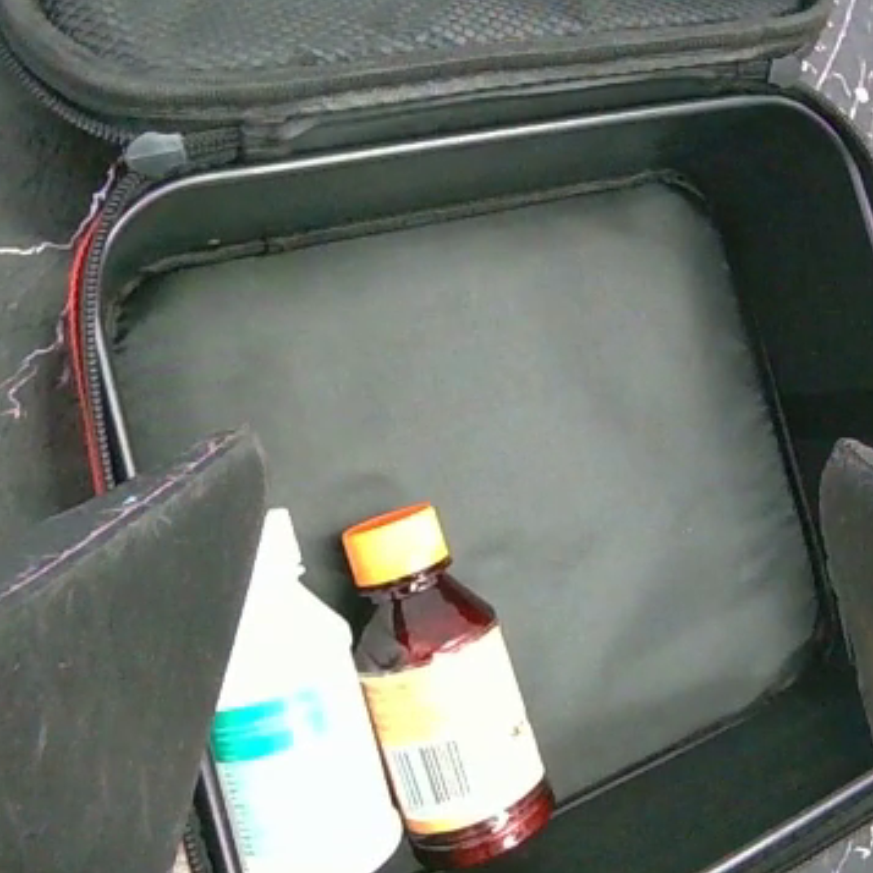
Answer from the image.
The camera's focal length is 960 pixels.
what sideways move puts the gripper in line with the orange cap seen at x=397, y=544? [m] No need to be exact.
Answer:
Left by 0.04 m.
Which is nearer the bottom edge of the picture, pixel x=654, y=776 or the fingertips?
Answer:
Pixel x=654, y=776.
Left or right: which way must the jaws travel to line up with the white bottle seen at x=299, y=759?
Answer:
Left.
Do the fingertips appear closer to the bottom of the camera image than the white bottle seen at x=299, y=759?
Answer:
No.
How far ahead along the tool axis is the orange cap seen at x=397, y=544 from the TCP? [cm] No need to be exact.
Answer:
5 cm.
